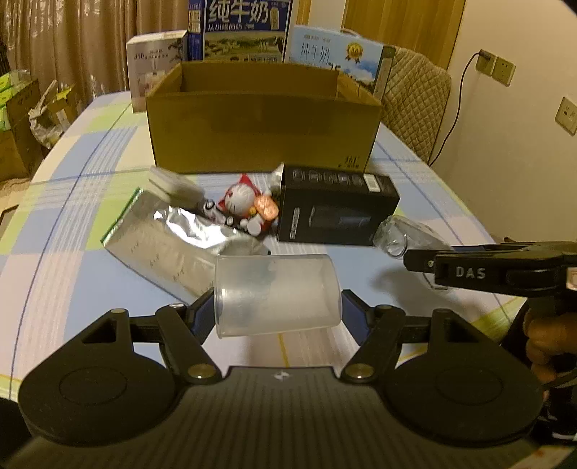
In terms of actual size, which is smaller: the black carton @ x=325, y=206 or the cardboard box @ x=215, y=116?
(A) the cardboard box (B) the black carton
-> B
Which side of the image would the cardboard box @ x=215, y=116 move toward on its way to the black carton @ x=325, y=206, the left or the right?
(A) right (B) left
-> A
To get to the black carton @ x=325, y=206, what vertical direction in the photo does the cardboard box @ x=215, y=116 need to move in?
(A) up (B) down
-> B
